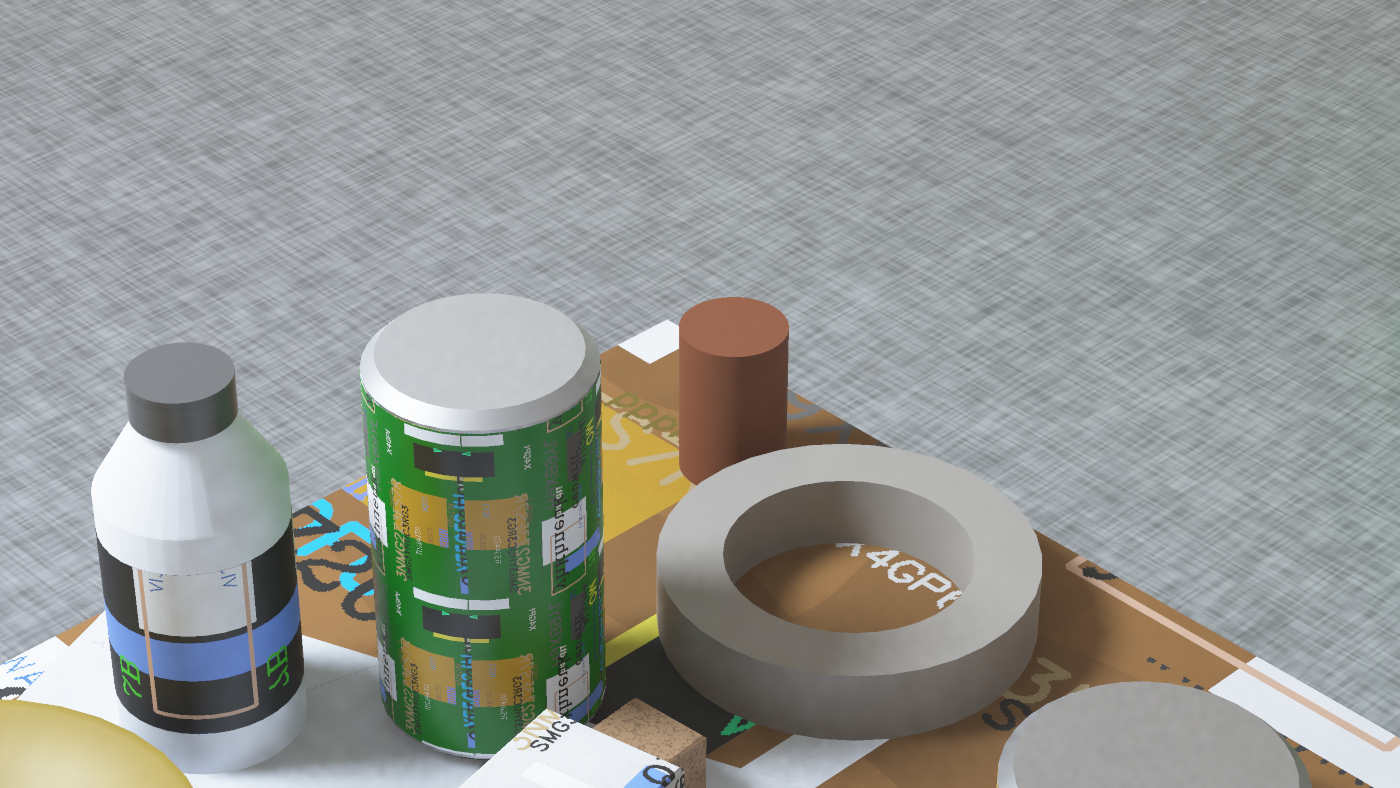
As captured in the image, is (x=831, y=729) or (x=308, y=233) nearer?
(x=831, y=729)

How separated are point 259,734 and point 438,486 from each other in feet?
0.341

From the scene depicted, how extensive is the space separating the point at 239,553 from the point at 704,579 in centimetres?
15.0

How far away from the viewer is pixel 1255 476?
2.343 metres

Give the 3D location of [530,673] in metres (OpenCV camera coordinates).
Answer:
(-0.048, 0.079, 0.945)

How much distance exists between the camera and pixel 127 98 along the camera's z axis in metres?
2.783

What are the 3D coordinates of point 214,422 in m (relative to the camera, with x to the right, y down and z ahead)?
(-0.132, 0.008, 0.910)

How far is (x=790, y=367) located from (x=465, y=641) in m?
1.527

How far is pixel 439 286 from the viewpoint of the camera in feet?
8.346

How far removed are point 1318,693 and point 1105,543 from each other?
4.223ft

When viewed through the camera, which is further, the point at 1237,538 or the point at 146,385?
the point at 1237,538

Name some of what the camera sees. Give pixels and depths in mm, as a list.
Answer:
- cylinder [731, 384]: 1052 mm

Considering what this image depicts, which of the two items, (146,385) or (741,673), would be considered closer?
(146,385)

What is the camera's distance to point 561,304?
2.523 meters

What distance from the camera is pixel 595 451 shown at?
3.041ft

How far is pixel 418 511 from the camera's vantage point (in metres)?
0.915

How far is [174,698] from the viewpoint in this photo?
94.4 cm

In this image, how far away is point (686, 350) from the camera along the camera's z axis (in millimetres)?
1055
